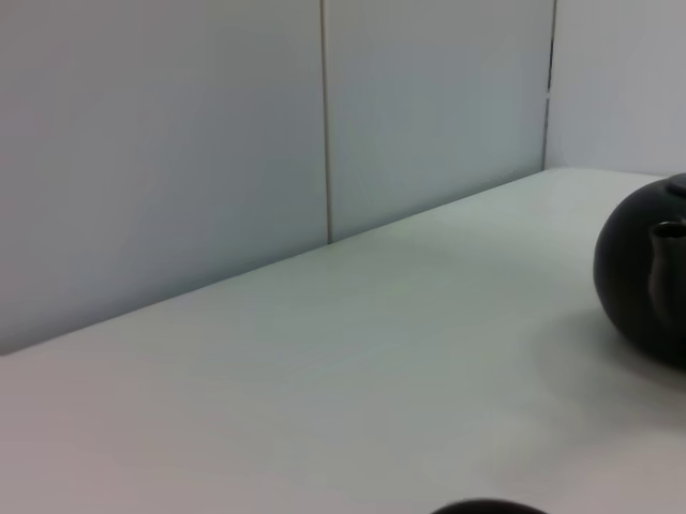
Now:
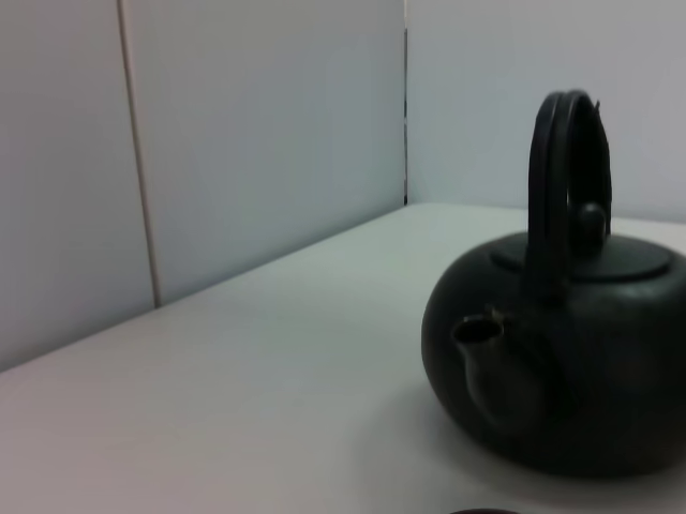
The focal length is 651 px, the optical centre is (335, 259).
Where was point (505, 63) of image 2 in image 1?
[658, 32]
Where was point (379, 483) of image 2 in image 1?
[557, 375]
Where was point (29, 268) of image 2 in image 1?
[240, 198]
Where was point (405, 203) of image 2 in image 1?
[543, 169]
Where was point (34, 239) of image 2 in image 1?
[246, 174]
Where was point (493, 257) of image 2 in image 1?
[668, 188]
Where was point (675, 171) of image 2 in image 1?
out of view
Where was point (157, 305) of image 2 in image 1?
[329, 241]
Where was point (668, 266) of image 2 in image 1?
out of view
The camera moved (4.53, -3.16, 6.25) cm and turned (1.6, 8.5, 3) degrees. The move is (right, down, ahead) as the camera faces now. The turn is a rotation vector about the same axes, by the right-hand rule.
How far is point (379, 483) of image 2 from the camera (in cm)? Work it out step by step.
Same point in image 1: (557, 375)
Lens distortion: small
Without the rotation = (557, 375) rotated by (-1.6, -8.5, -3) degrees = (460, 380)
Disparity in y = 380 − 483 = -103 px
Pixels from centre = 380 − 259 = 121 px
Depth = (focal length × move down − pixels from centre × move ahead) / disparity = (651 × (-3.16) − 121 × 6.25) / (-103) = (-2057.16 − 756.25) / (-103) = -2813.41 / (-103) = 27.3 cm
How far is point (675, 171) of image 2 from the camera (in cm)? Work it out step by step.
Same point in image 1: out of view, so can't triangulate
Estimated depth ≈ 64.4 cm
